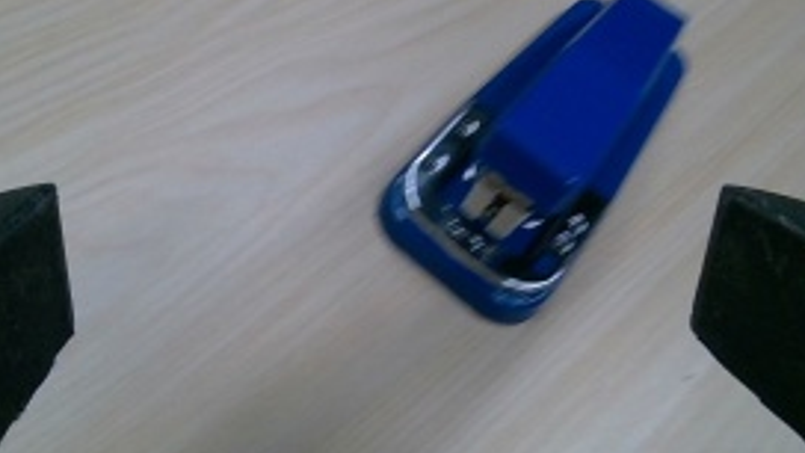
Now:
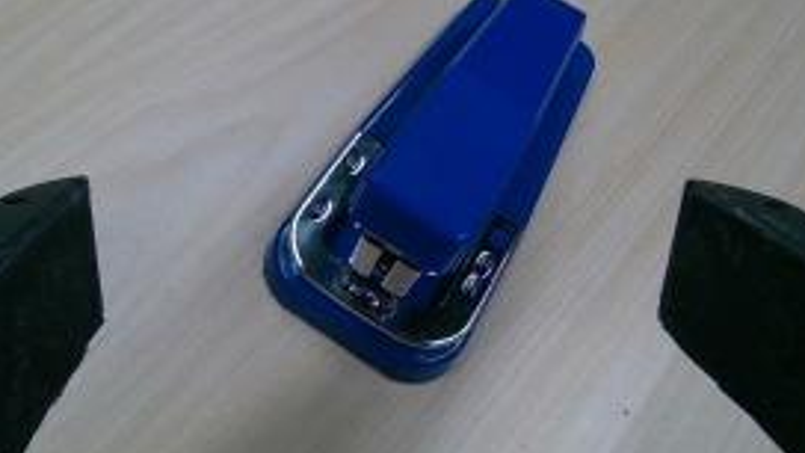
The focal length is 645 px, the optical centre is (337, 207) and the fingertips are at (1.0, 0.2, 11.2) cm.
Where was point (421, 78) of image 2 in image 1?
[526, 66]
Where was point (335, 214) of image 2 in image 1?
[448, 167]
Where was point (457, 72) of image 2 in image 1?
[570, 54]
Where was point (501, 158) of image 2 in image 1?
[610, 122]
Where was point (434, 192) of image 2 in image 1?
[553, 141]
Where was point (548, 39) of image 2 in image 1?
[650, 39]
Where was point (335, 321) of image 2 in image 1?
[440, 257]
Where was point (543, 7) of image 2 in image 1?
[644, 12]
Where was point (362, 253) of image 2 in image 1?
[476, 196]
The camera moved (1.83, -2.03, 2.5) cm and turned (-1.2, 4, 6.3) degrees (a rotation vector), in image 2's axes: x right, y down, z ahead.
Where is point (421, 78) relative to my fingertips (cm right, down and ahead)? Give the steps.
Match in image 1: (526, 66)
Lens distortion: small
Without the rotation = (526, 66) rotated by (1.2, -4, -6.3) degrees = (462, 37)
Parallax in x = 462 - 421 = 41 px
Pixels from centre = 462 - 337 = 125 px
Depth = (focal length · move right - pixels from centre · move ahead) / parallax = (645 · 1.83 - 125 · 2.5) / 41 = (1180.35 - 312.5) / 41 = 867.85 / 41 = 21.2 cm
Right of the camera = (x - centre x) · depth / focal length = (421 - 337) · 21.2 / 645 = 2.8 cm
Down from the camera = (y - centre y) · depth / focal length = (78 - 207) · 21.2 / 645 = -4.2 cm
From the fingertips = (right, down, depth) - fingertips = (2.8, -4.2, 21.2) - (1.0, 0.2, 11.2) = (1.8, -4.4, 10.0) cm
Between the fingers? no
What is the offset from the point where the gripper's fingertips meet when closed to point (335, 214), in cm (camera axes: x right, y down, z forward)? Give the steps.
Match in image 1: (448, 167)
Lens distortion: small
Without the rotation = (448, 167) rotated by (1.2, -4, -6.3) degrees = (397, 144)
Parallax in y = 144 - 214 = -70 px
Pixels from centre = 144 - 207 = -63 px
Depth = (focal length · move down - pixels from centre · move ahead) / parallax = (645 · (-2.03) - (-63) · 2.5) / (-70) = (-1309.35 - (-157.5)) / (-70) = -1151.85 / (-70) = 16.5 cm
Right of the camera = (x - centre x) · depth / focal length = (335 - 337) · 16.5 / 645 = -0.1 cm
Down from the camera = (y - centre y) · depth / focal length = (214 - 207) · 16.5 / 645 = 0.2 cm
From the fingertips = (right, down, depth) - fingertips = (-0.1, 0.2, 16.5) - (1.0, 0.2, 11.2) = (-1.1, 0.0, 5.3) cm
Between the fingers? no
